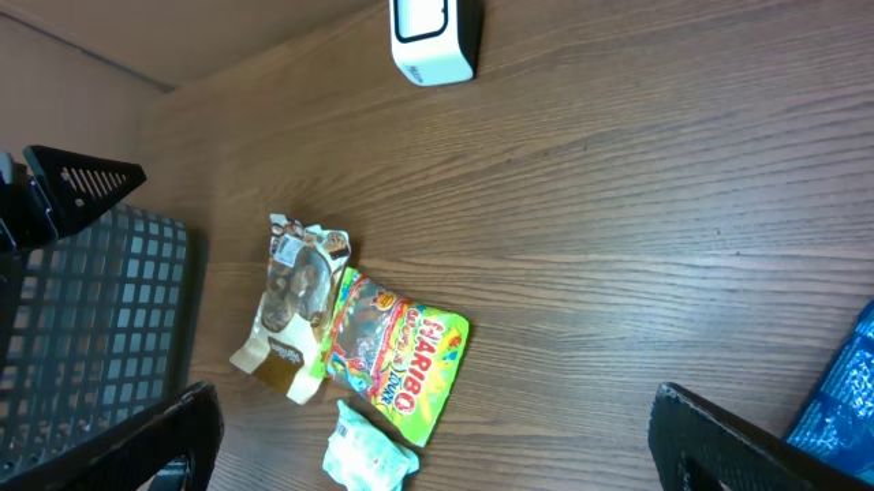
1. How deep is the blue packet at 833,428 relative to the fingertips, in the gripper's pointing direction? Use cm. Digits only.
13.8
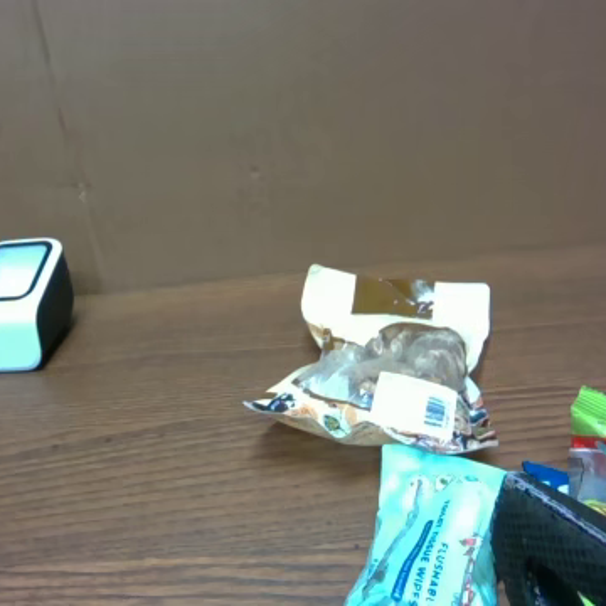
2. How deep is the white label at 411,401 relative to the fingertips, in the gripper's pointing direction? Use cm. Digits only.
21.8
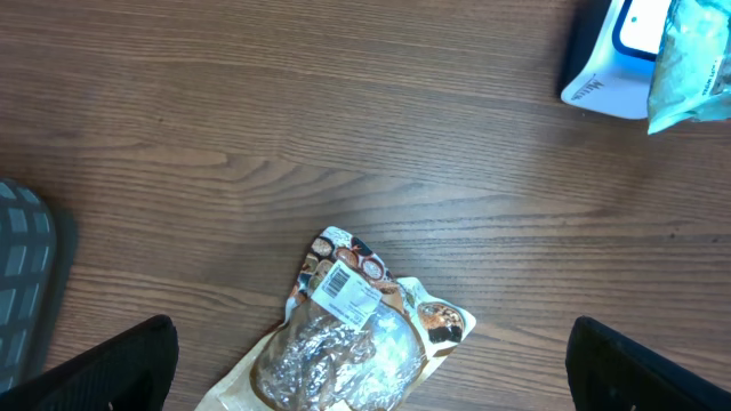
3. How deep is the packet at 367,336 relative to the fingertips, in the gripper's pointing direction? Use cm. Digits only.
15.8
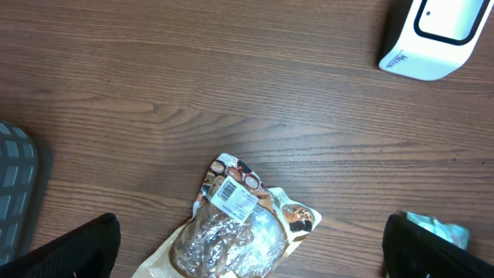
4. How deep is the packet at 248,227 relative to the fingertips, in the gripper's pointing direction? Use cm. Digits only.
15.8
